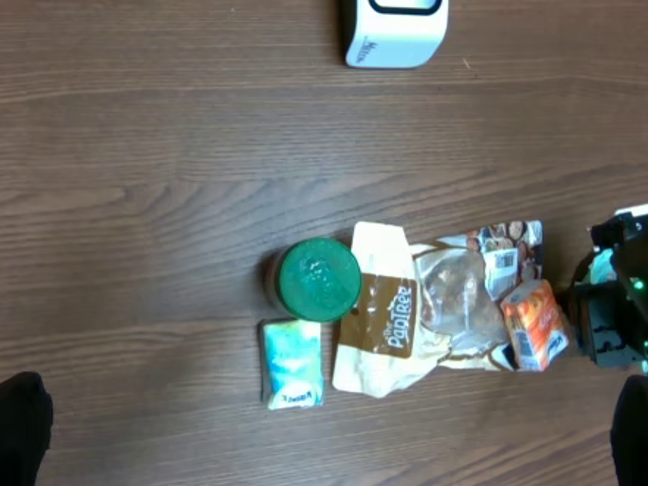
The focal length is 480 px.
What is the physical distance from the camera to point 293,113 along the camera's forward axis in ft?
1.524

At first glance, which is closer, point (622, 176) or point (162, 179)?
point (162, 179)

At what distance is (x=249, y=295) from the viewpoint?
44.0 centimetres

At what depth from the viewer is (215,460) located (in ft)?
1.382

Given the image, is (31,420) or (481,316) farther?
(481,316)

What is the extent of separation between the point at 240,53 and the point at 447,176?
0.243 m

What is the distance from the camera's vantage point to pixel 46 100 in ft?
1.346

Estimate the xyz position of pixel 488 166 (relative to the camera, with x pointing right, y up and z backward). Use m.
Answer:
(0.176, 0.082, -0.514)

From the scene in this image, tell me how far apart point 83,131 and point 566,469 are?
23.06 inches

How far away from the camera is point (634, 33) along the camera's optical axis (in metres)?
0.580

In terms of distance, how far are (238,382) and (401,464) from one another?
0.587 ft

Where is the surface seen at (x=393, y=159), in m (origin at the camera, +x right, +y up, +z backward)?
(0.070, 0.085, -0.487)

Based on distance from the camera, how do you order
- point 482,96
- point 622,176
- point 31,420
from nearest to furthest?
point 31,420
point 482,96
point 622,176

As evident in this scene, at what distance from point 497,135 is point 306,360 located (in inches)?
12.42

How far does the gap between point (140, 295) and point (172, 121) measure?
0.532 ft

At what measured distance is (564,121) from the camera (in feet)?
1.783

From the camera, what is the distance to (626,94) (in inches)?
22.42

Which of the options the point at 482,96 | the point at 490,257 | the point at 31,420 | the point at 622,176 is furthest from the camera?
the point at 622,176

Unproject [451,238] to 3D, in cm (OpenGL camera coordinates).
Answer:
(13.1, 0.5, -49.5)

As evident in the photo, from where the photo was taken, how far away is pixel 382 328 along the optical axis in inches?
16.50

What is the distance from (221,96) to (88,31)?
13.1 cm

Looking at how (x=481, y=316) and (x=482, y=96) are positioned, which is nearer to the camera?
(x=481, y=316)

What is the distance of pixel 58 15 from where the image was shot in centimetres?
41.8
